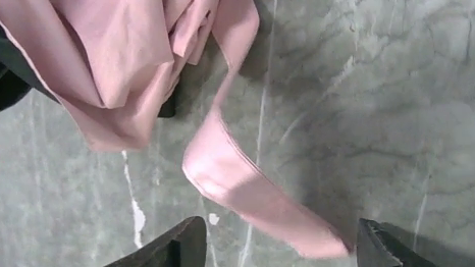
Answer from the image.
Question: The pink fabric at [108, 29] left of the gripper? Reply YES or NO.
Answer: YES

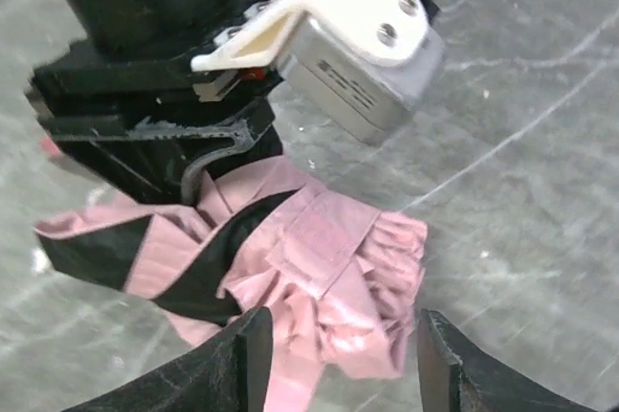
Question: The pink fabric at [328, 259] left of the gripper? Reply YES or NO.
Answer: YES

